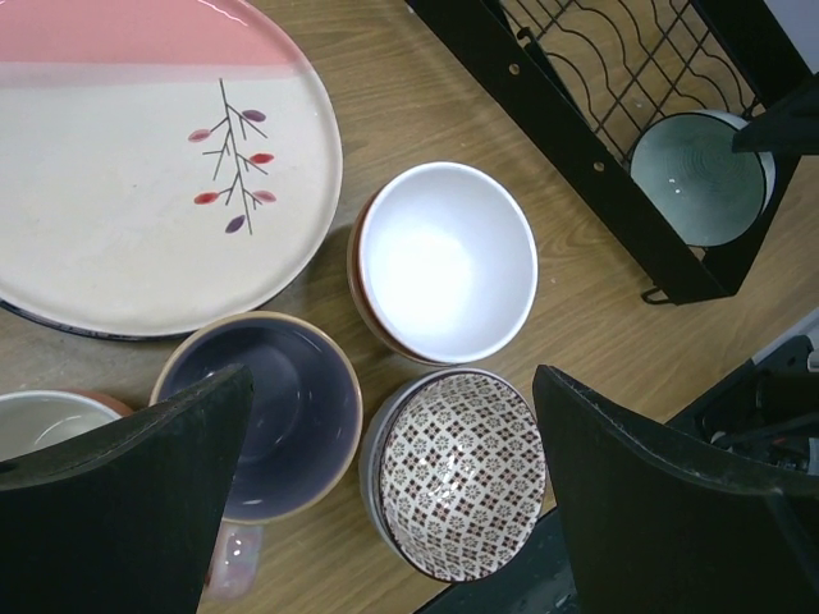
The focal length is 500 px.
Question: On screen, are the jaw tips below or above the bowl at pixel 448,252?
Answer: Below.

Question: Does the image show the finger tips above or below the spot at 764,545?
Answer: Above.

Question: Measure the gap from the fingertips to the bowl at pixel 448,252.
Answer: Approximately 19.1 cm.

